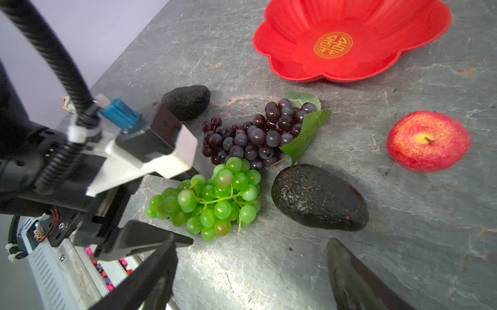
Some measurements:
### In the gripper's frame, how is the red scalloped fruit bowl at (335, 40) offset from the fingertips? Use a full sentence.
In the end effector's own frame, reaching the red scalloped fruit bowl at (335, 40) takes a move of 0.149m to the right, 0.110m up and 0.283m forward.

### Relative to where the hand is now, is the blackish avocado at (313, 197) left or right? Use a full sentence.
To bring the tool in line with the blackish avocado at (313, 197), nudge it right.

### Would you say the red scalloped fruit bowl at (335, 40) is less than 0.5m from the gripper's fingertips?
Yes

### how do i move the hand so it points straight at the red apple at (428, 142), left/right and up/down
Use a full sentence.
The gripper is lined up with the red apple at (428, 142) once it moves 0.162m to the right and 0.022m up.

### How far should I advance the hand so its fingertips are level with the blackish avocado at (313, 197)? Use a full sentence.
Projected onto the approach axis, the distance from the fingertips to the blackish avocado at (313, 197) comes to 0.061m.

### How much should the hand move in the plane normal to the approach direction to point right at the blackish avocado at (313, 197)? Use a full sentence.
To line the gripper up with the blackish avocado at (313, 197) in its own frame, it should move 0.059m to the right and 0.021m down.

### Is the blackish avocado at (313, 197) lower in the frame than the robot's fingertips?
No.

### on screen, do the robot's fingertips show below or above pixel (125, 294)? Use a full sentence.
The robot's fingertips appear above pixel (125, 294) in the photo.

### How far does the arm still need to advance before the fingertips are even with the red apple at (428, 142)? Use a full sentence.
In the pointing direction, the distance still to close between the jaws and the red apple at (428, 142) is 0.078m.

